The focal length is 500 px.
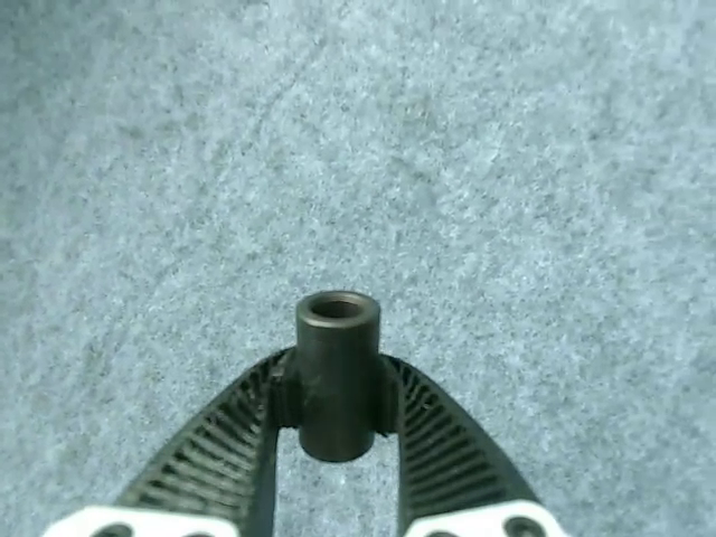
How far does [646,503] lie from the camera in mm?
156

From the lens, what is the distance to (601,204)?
171 millimetres

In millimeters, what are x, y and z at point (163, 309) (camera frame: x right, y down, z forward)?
(-80, 16, 196)

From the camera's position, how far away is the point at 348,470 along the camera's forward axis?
17.5 cm

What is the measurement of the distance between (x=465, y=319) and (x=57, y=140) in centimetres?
18.7

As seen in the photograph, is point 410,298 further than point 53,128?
No

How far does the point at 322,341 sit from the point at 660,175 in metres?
0.133

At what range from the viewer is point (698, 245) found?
164 millimetres

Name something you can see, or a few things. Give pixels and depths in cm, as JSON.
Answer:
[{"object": "black sleeve", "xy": [337, 337], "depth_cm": 10.4}]

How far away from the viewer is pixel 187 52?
0.688 ft

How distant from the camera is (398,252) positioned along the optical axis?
0.182 meters

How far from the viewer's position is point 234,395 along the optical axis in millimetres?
104

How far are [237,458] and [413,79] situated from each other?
0.150 meters

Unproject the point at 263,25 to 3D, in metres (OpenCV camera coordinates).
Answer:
(-0.043, -0.098, 0.204)

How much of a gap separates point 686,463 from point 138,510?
0.157 m

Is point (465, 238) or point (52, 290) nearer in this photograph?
point (465, 238)

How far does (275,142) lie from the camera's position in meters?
0.197

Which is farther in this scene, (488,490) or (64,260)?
(64,260)
